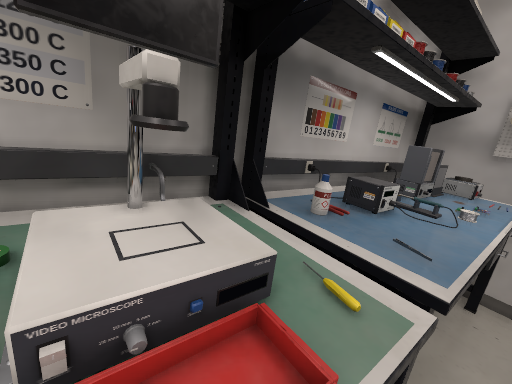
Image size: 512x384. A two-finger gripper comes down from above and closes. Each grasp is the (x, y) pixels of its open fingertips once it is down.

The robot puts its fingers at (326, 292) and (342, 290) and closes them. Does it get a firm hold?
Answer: Yes

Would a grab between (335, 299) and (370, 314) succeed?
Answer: No

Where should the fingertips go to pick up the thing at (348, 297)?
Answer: [[330, 302], [369, 305]]

